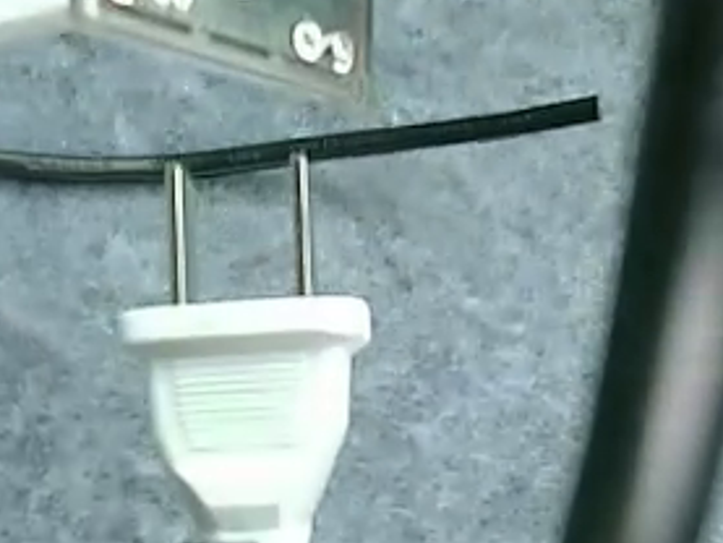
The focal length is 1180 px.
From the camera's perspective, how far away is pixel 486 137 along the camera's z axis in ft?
0.86

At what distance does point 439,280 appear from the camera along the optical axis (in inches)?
9.91

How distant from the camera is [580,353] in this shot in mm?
257

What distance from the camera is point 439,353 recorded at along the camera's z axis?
0.25 meters

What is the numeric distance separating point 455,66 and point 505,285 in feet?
0.16

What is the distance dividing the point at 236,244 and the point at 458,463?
0.06 meters

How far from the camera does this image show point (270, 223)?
0.800ft

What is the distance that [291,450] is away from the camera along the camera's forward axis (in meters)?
0.12

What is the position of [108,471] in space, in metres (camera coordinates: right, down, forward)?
(-0.049, 0.038, 0.226)

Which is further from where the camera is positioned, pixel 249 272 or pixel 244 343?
pixel 249 272

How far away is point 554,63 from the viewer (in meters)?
0.27

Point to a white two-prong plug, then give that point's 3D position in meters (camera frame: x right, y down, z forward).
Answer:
[244, 405], at (-0.012, 0.014, 0.122)

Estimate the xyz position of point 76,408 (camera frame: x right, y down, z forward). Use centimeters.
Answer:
(-5.5, 2.6, 22.7)

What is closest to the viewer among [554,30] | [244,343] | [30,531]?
[244,343]

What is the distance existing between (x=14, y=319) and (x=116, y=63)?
0.186 feet

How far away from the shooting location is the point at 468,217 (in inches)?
10.11

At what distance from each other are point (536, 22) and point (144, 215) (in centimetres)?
10.0

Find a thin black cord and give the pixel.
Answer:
[421, 137]
